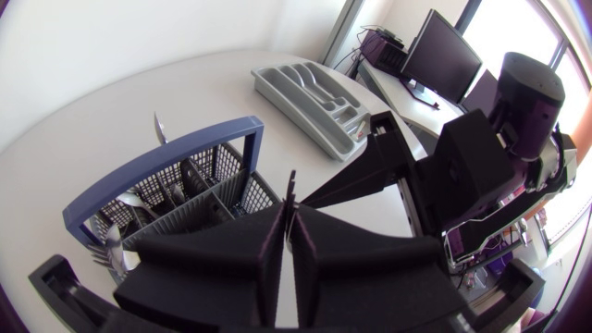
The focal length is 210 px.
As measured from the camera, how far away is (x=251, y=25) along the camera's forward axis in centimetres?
72.8

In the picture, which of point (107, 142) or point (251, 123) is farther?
point (107, 142)

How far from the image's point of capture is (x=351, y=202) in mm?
443

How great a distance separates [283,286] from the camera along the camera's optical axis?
0.287 meters

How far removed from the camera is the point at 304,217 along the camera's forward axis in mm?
75

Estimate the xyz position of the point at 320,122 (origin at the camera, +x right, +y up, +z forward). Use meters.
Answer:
(0.092, 0.079, 0.572)

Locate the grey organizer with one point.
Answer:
(312, 90)

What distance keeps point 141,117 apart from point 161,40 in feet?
0.935

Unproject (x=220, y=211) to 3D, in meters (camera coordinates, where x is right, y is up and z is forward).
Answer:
(-0.083, -0.075, 0.245)

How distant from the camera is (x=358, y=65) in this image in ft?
4.295

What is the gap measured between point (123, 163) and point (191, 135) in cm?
30.0

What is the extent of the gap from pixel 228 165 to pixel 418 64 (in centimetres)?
118.4

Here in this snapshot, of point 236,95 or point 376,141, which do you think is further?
point 236,95

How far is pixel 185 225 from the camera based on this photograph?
239 mm

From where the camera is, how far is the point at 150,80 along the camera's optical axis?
19.39 inches

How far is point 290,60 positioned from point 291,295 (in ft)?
2.697

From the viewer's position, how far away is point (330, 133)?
1.843 ft

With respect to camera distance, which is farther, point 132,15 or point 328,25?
point 328,25
